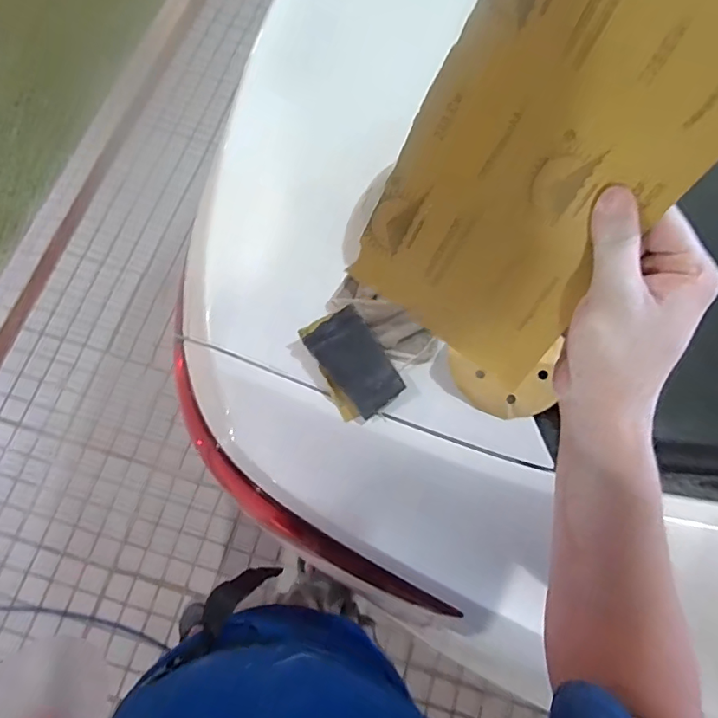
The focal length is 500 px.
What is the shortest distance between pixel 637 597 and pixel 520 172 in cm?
26.6

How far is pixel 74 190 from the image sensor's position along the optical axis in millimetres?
1739

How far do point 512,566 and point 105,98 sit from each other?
2148mm

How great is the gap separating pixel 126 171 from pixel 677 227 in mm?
1893

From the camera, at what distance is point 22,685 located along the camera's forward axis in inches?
48.70

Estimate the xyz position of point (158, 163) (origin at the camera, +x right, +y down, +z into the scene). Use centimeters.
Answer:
(-71.5, -69.5, 177.0)

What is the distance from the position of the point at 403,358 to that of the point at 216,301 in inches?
9.30

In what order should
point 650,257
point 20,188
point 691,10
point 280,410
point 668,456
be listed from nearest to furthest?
point 691,10, point 650,257, point 668,456, point 280,410, point 20,188

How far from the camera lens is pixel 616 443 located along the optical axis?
0.284m

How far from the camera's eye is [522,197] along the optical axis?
295 mm

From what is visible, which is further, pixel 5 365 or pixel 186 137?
pixel 186 137

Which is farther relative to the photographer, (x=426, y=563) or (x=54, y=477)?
(x=54, y=477)

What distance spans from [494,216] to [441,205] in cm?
3.4

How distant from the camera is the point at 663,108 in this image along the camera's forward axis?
244mm

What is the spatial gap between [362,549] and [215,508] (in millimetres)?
220

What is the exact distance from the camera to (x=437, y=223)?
31.8cm

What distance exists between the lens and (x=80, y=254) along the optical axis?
1638mm

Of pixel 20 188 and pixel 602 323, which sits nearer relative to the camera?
pixel 602 323

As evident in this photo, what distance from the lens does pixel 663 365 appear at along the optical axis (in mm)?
267

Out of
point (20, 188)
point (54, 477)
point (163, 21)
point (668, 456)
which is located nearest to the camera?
point (668, 456)

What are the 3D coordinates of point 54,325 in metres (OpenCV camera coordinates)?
(-0.946, -0.104, 1.535)

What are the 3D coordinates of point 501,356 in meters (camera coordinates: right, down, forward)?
(0.091, -0.001, 0.320)

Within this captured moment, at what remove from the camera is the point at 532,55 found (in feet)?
0.848
